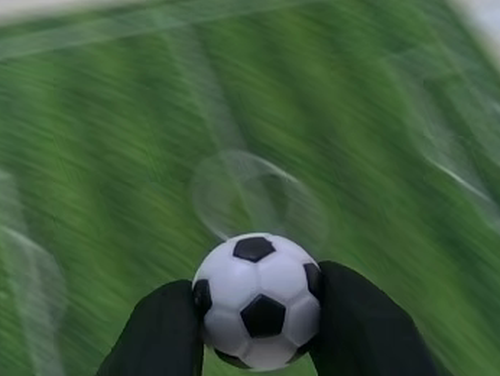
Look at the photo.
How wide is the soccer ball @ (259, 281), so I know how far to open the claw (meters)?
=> 0.020 meters.
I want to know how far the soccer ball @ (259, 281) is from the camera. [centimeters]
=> 8.9 centimeters.
